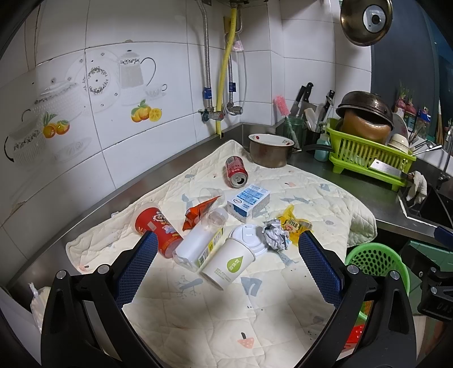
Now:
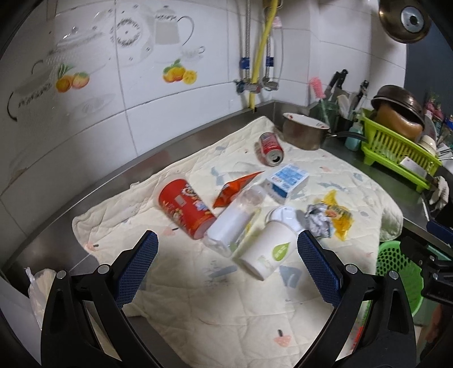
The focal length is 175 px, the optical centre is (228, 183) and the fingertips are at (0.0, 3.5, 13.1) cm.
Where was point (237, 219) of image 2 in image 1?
[204, 238]
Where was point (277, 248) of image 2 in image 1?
[232, 261]
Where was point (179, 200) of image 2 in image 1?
[151, 225]
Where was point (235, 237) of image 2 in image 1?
[200, 254]
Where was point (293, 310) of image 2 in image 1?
[254, 315]
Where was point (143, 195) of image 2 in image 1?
[123, 222]
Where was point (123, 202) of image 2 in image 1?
[106, 229]
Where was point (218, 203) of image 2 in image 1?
[187, 226]
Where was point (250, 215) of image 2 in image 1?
[213, 235]
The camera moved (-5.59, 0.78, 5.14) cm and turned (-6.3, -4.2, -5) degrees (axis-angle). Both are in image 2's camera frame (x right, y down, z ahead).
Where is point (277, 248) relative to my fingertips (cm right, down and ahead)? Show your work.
Match in image 1: (232, 261)
Lens distortion: too large to triangulate
Depth: about 23.5 cm
Right of the camera: about 7.3 cm
Down from the camera: about 9.5 cm
Offset = (right, down, depth) - fingertips = (7.3, 9.5, 23.5) - (0.0, 3.5, 13.1) = (7.3, 6.0, 10.4) cm
Would the fingertips close on that exact spot? no
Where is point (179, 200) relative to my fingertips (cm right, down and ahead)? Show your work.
Match in image 1: (151, 225)
Lens distortion: too large to triangulate
Depth: about 30.3 cm
Right of the camera: about -8.6 cm
Down from the camera: about 3.1 cm
Offset = (right, down, depth) - fingertips = (-8.6, 3.1, 30.3) - (0.0, 3.5, 13.1) = (-8.6, -0.4, 17.2) cm
Would the fingertips close on that exact spot? no
